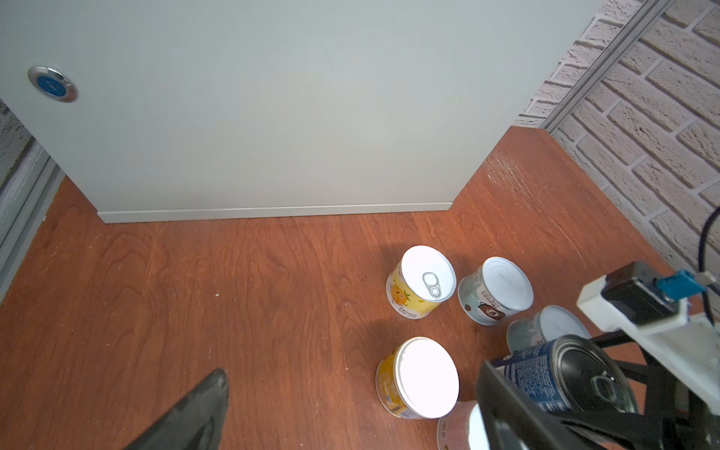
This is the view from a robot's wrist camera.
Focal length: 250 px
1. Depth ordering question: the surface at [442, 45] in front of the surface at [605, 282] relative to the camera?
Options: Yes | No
No
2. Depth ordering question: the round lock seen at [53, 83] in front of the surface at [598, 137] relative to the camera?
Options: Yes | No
Yes
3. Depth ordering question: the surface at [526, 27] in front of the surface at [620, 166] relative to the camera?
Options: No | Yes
Yes
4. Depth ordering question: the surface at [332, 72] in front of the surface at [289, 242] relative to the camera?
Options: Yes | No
Yes
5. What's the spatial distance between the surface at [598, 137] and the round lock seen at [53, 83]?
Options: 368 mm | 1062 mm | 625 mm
1062 mm
